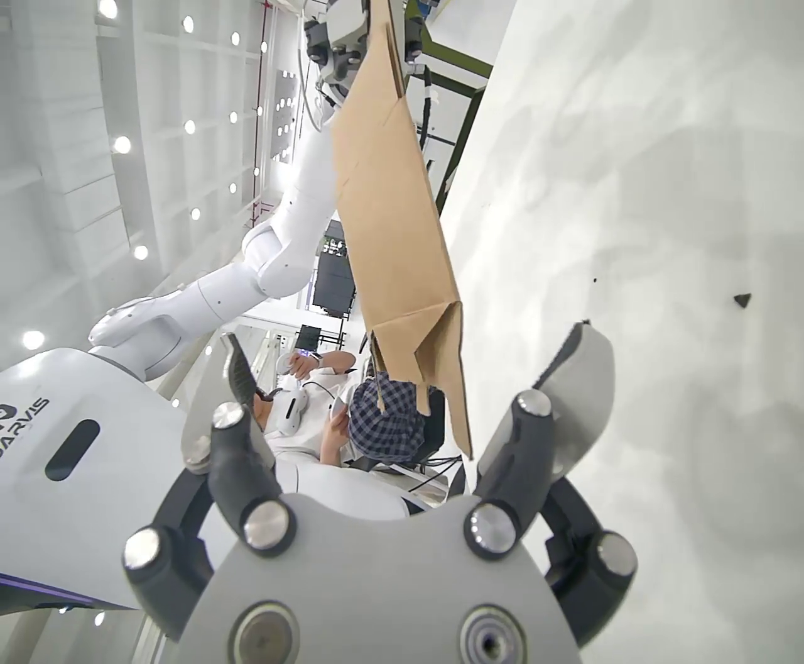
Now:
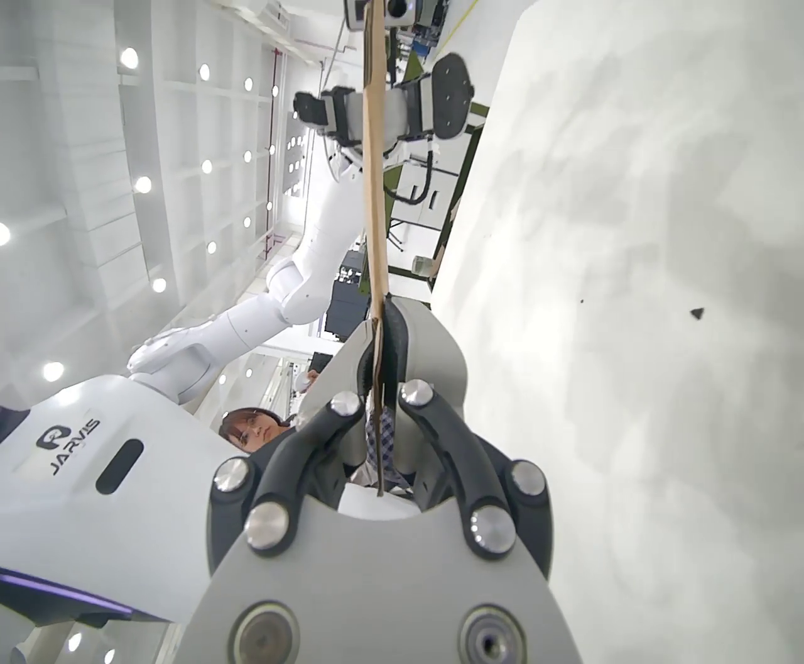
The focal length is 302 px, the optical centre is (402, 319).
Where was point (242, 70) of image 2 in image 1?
[229, 23]
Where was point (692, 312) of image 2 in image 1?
[735, 298]
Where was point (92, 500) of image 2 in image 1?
[41, 487]
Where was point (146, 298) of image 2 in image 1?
[128, 266]
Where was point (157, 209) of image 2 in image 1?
[137, 172]
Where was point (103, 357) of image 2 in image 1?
[84, 326]
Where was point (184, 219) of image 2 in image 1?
[166, 183]
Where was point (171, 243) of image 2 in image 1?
[152, 208]
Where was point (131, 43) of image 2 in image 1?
out of view
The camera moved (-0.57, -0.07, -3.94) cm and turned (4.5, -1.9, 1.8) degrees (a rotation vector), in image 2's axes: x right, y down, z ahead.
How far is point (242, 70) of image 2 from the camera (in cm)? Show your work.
Same point in image 1: (229, 23)
Lens distortion: too large to triangulate
Estimated depth ≈ 460.9 cm
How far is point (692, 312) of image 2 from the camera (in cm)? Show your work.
Same point in image 1: (735, 298)
Lens distortion: too large to triangulate
Estimated depth ≈ 17.2 cm
